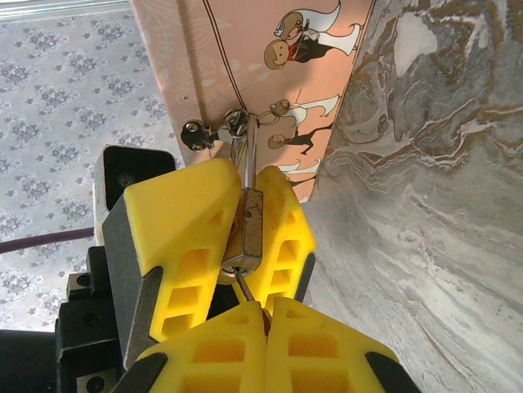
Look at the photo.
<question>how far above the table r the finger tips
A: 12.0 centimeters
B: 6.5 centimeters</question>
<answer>B: 6.5 centimeters</answer>
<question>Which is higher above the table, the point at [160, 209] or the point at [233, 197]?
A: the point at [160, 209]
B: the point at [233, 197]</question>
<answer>A: the point at [160, 209]</answer>
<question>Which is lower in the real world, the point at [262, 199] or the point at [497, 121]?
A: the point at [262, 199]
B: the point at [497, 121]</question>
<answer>B: the point at [497, 121]</answer>
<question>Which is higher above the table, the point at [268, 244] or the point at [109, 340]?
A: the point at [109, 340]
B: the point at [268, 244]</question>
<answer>A: the point at [109, 340]</answer>
